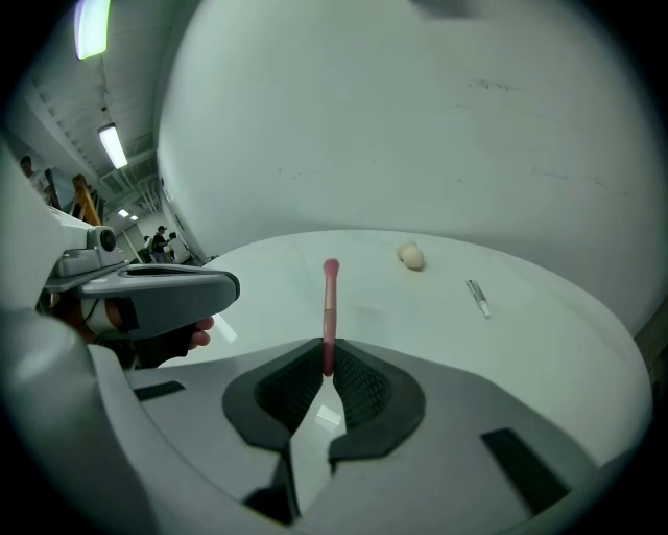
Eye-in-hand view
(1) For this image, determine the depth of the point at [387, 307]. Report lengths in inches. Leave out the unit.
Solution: 8.7
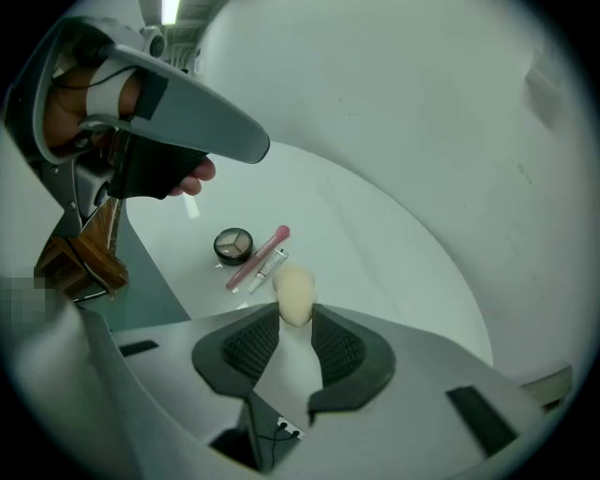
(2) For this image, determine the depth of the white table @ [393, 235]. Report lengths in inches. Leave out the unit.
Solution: 10.7
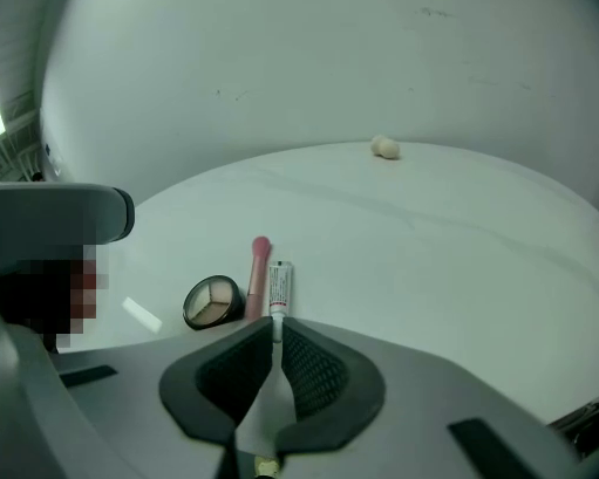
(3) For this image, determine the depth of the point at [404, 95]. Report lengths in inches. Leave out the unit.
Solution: 12.9
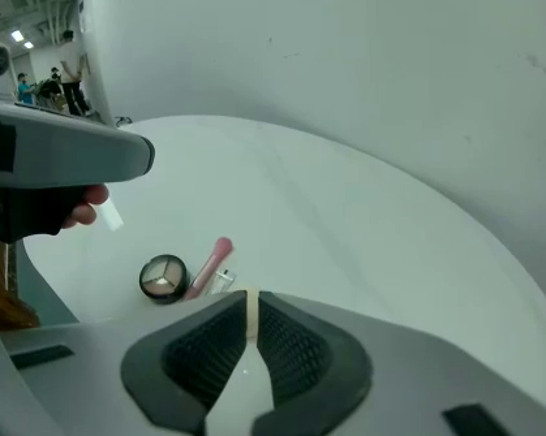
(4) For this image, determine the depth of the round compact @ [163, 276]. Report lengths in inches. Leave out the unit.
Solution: 7.1
